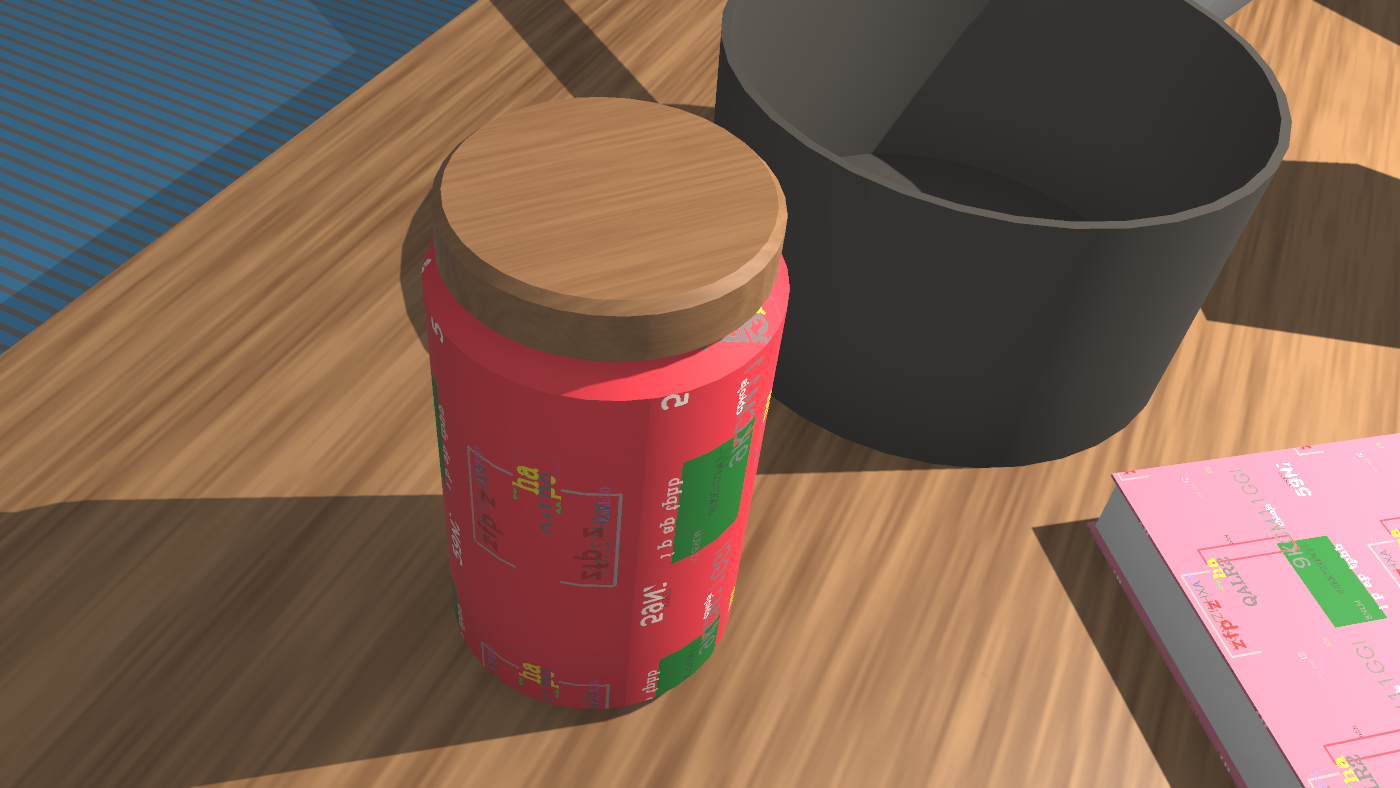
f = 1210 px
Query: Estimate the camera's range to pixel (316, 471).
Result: 350 millimeters
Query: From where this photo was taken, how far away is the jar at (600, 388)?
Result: 220 millimeters
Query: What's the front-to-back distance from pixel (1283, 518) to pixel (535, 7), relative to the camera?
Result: 209 millimeters
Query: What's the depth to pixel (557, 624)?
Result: 272 millimeters
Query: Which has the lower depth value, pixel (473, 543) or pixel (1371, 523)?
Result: pixel (473, 543)
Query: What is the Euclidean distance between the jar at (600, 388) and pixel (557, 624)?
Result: 76 millimeters
